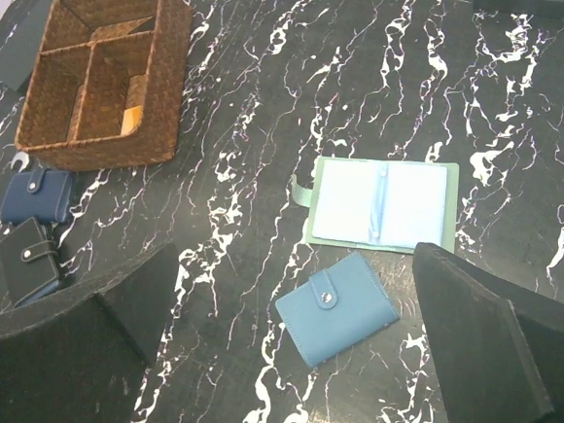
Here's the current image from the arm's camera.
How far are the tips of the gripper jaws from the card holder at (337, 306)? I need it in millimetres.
about 294 millimeters
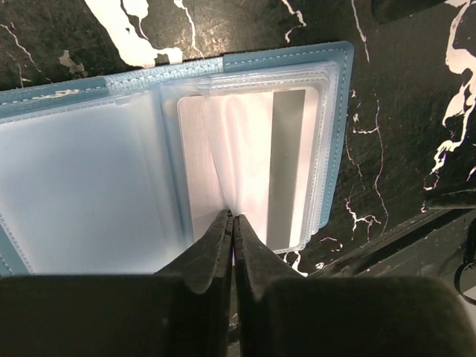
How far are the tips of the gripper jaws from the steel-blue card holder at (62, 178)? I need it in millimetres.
about 72 millimeters
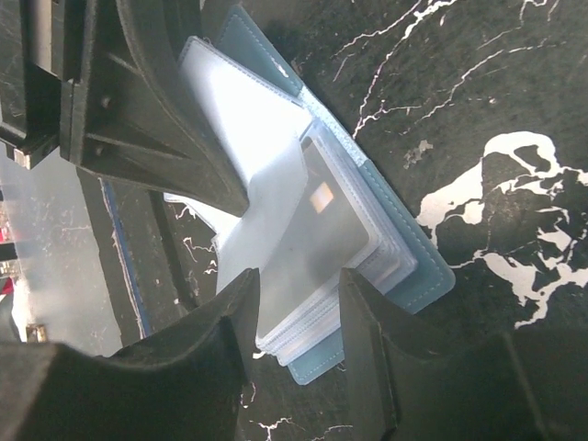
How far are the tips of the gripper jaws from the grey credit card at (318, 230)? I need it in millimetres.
about 25 millimeters
